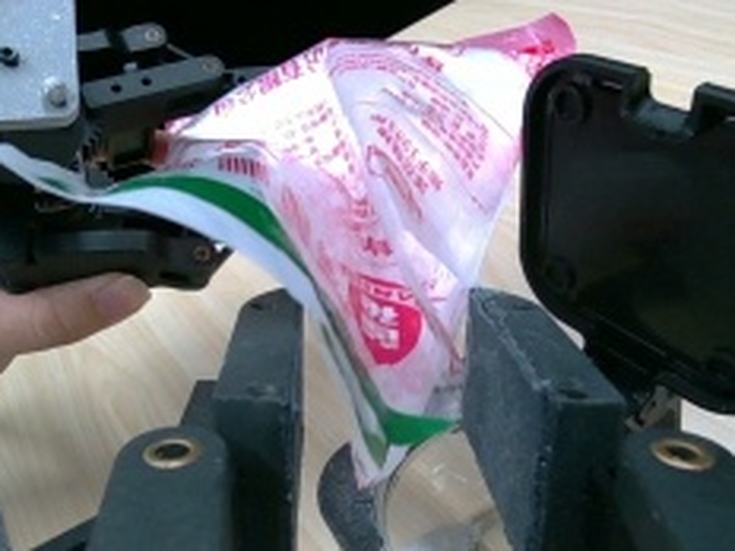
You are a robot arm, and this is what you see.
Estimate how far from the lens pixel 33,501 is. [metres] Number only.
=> 0.309
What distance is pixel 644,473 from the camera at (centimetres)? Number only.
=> 6.7
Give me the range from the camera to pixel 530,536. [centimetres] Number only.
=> 7.8
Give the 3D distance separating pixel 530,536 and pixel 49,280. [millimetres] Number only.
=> 172
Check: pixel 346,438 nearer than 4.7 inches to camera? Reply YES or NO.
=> NO
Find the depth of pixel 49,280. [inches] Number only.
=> 8.0
